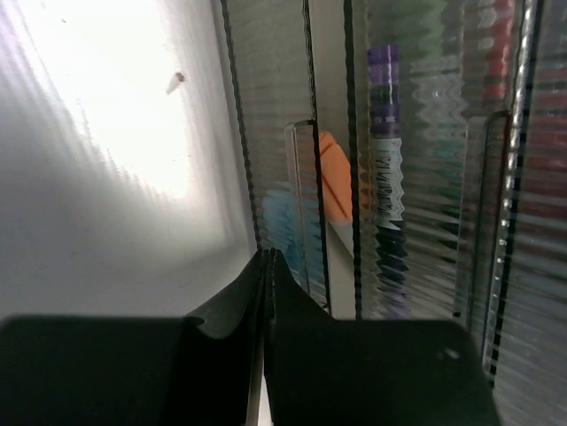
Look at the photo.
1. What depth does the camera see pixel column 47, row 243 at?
0.122 m
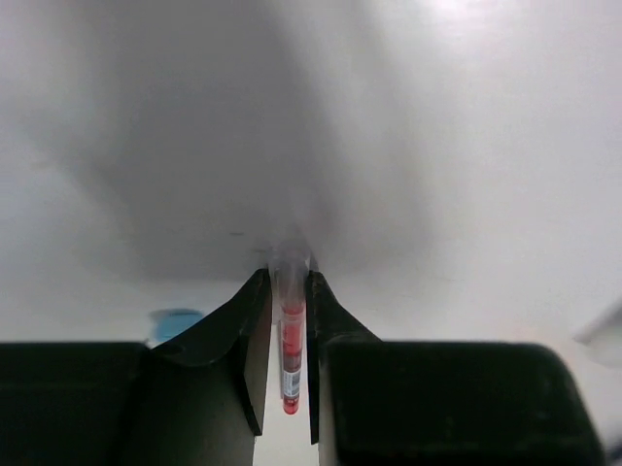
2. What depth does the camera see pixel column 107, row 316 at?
0.170 m
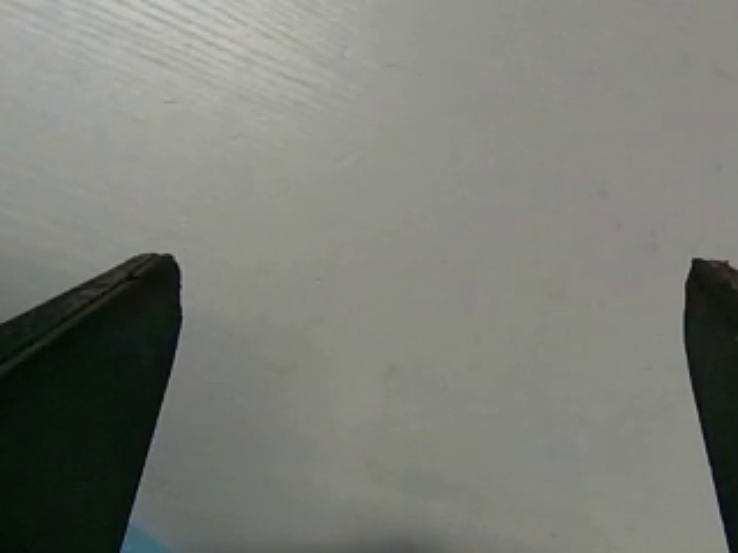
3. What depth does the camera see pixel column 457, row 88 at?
0.344 m
